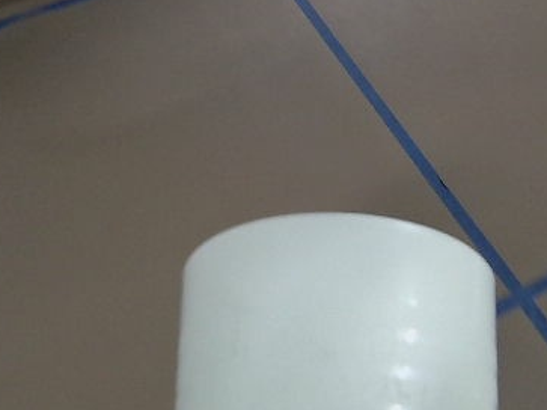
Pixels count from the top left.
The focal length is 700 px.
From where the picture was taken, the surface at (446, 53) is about 56.0 cm away.
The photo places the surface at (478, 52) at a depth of 56.0 cm.
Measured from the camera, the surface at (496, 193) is 49.2 cm away.
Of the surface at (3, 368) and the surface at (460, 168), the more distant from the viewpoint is the surface at (460, 168).
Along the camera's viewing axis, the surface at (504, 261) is 46.6 cm out.
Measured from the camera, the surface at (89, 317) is 45.1 cm away.
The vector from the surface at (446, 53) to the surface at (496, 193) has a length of 13.4 cm.
